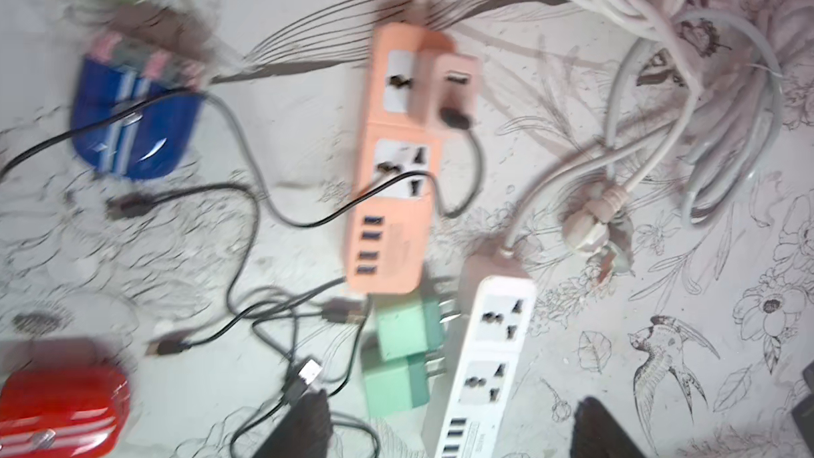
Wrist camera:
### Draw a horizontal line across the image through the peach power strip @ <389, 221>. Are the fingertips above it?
No.

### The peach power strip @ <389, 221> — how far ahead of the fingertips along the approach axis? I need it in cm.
About 17.5 centimeters.

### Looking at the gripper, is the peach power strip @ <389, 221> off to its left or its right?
From what I can see, left.

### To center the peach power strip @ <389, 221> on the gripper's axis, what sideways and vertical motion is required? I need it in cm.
The gripper should go 3.9 centimeters to the left and 6.8 centimeters down.

